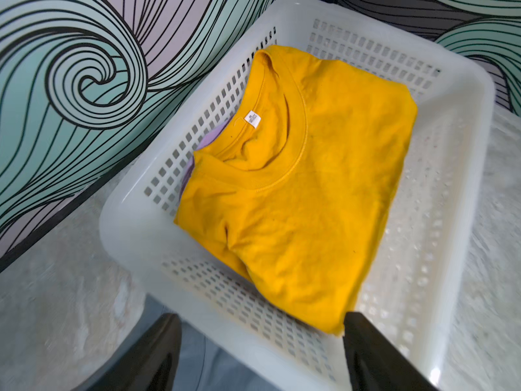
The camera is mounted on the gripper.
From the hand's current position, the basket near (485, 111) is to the right.
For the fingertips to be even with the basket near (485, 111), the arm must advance 16.7 cm.
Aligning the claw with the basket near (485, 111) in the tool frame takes 22.2 cm right and 6.0 cm up.
